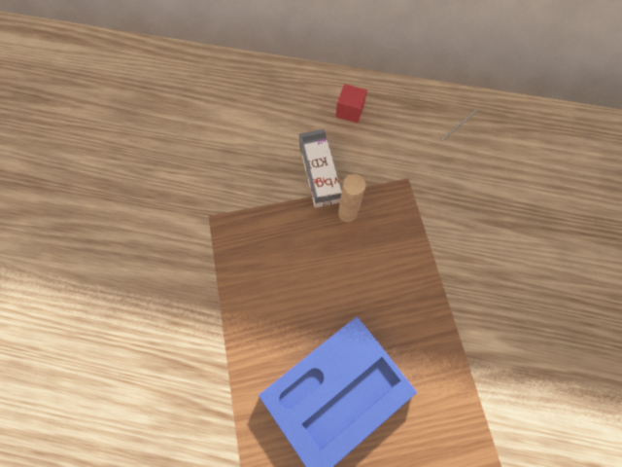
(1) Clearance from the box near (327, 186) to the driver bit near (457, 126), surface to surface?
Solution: Roughly 0.159 m
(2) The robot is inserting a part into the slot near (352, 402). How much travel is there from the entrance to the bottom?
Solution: Roughly 0.008 m
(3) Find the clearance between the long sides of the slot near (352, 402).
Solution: Roughly 0.031 m
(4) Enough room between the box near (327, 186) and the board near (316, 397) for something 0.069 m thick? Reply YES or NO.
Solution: YES
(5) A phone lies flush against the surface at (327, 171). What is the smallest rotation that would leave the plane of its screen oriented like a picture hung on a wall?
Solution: Roughly 90°
